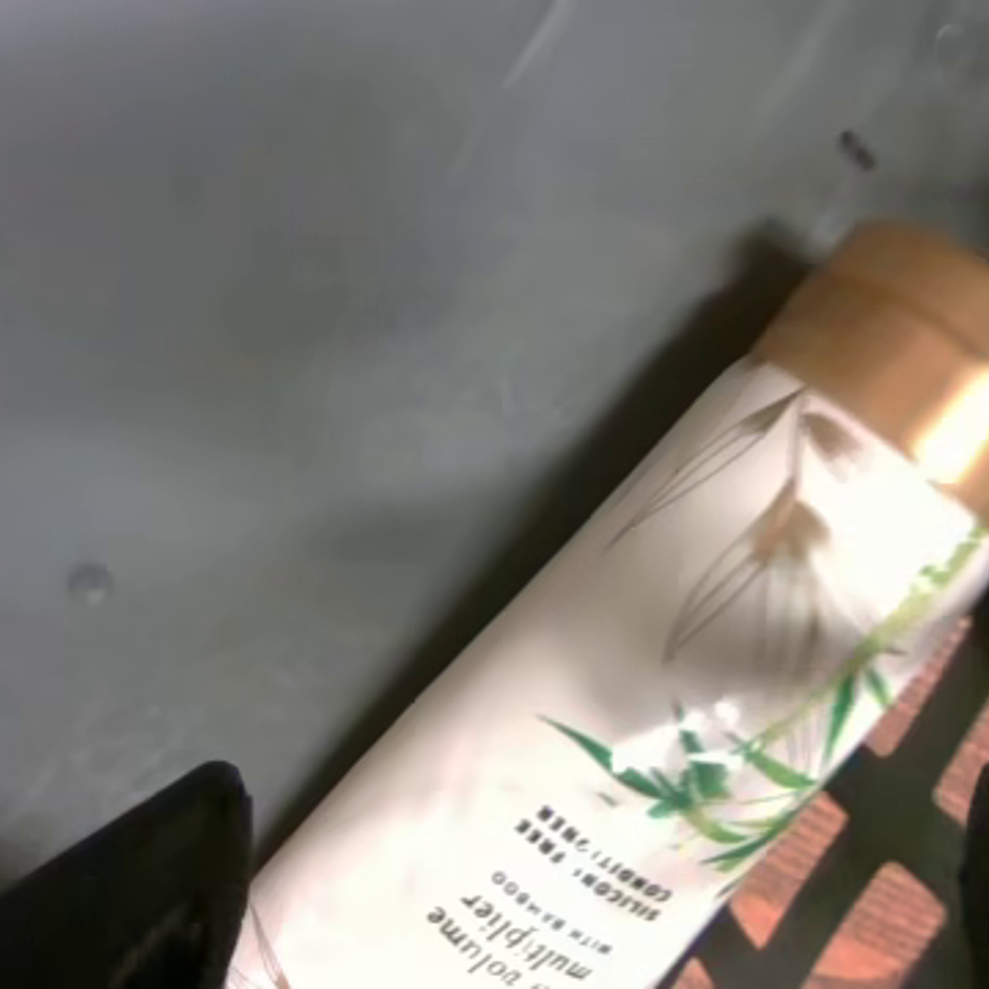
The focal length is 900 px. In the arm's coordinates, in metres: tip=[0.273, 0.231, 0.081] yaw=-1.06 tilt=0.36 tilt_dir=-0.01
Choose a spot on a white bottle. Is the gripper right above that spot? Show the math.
White bottle: at (531, 842)
Going straight down, the gripper lands at: (514, 614)
Offset right in the picture ~ -0.001 m
Offset up in the picture ~ -0.026 m
Picture right, in the arm's axes = (cos(yaw), sin(yaw)) = (cos(-1.06), sin(-1.06)) = (0.489, -0.872)
Picture up, in the arm's axes = (-sin(yaw), cos(yaw)) = (0.872, 0.489)
Move = offset right * picture right + offset up * picture up = -0.001 * (0.489, -0.872) + (-0.026) * (0.872, 0.489) = (-0.023, -0.012) m
New position = tip + move = (0.273, 0.231) + (-0.023, -0.012) = (0.250, 0.219) m
Length of the move = sqrt((-0.023)**2 + (-0.012)**2) = 0.026 m
Lined up (within 0.02 m)? 0.026 >= 0.02, so no
